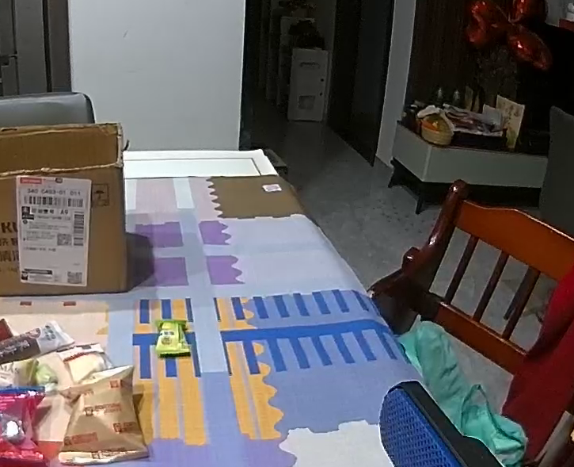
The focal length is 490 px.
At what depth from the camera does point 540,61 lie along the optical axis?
7.764 ft

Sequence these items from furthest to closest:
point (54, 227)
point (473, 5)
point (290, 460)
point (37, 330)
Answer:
point (473, 5) → point (54, 227) → point (37, 330) → point (290, 460)

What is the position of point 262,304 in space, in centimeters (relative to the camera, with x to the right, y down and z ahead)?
(-2.6, 7.7, 52.9)

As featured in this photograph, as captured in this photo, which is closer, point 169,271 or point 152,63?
point 169,271

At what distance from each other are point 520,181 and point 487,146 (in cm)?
35.4

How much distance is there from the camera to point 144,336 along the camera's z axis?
0.458m

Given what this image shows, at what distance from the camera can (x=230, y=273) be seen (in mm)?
577

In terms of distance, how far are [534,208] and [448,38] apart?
116.1 cm

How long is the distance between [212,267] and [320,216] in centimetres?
186.4

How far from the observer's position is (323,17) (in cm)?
367.0

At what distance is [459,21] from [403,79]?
49.5 centimetres

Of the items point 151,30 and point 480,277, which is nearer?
point 151,30

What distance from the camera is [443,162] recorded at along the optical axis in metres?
2.469

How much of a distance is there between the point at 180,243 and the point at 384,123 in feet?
8.499

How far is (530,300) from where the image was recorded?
193.5 centimetres

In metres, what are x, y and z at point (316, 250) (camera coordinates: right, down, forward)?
(0.039, 0.022, 0.648)

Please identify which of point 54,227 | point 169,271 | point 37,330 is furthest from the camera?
point 169,271

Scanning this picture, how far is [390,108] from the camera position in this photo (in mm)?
2889

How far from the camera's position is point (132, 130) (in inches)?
64.32

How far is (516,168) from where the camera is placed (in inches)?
103.03

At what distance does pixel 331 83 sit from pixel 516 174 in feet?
5.508

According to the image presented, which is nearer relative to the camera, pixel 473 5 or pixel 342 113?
pixel 473 5

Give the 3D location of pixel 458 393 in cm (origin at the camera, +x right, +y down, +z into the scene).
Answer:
(24.0, 20.9, 60.8)
